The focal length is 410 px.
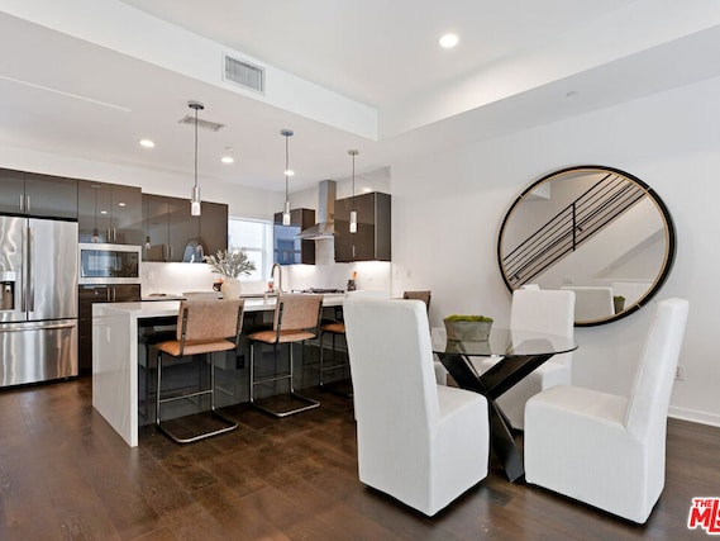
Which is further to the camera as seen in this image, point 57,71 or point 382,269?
point 382,269

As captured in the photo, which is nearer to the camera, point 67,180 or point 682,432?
point 682,432

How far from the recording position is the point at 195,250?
6.00 m

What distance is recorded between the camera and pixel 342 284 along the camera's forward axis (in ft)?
20.9

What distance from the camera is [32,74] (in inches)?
115

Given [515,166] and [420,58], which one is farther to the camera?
[515,166]

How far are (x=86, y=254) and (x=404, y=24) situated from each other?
14.0 feet

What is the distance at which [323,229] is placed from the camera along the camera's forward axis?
5979 mm

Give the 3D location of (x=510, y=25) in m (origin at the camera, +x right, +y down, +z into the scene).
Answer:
(1.09, -1.77, 3.00)

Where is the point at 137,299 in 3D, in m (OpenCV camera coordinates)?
(-2.84, 0.37, 5.06)

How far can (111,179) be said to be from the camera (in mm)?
5418

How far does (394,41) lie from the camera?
3.14m

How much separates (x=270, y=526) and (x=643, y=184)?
3.73m

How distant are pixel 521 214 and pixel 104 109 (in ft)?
13.5

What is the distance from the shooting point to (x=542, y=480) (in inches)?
85.5

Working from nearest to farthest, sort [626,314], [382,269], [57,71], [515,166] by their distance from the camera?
[57,71] → [626,314] → [515,166] → [382,269]

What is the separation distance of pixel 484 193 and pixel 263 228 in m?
4.15

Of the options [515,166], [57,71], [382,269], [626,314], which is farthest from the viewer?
[382,269]

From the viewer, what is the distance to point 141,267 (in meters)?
5.63

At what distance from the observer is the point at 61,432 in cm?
290

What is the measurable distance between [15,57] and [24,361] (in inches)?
121

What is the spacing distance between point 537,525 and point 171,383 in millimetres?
2960

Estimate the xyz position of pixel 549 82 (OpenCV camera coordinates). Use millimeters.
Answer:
(1465, -1452, 3216)
